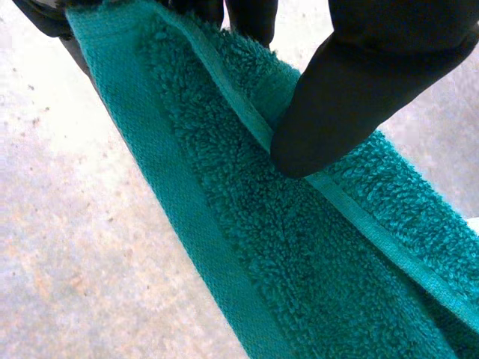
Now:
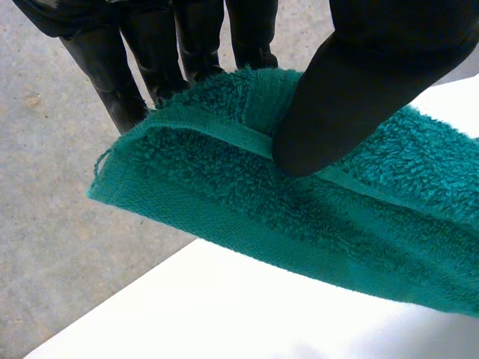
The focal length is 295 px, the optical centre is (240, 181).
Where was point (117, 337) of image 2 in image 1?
out of view
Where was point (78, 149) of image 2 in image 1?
[111, 324]
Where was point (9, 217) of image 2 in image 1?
out of view
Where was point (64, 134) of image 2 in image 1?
[100, 310]
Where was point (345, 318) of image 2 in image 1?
out of view
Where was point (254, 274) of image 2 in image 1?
out of view
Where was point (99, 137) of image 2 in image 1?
[132, 309]
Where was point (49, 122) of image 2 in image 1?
[87, 299]
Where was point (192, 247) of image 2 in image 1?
out of view
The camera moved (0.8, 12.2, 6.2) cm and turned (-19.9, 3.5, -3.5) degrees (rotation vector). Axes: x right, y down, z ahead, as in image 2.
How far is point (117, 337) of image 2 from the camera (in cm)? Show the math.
Same point in image 1: out of view, so can't triangulate
Depth by eye ≈ 45.1 cm
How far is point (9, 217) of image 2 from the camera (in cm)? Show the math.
Same point in image 1: out of view, so can't triangulate
Depth by eye ≈ 54.7 cm
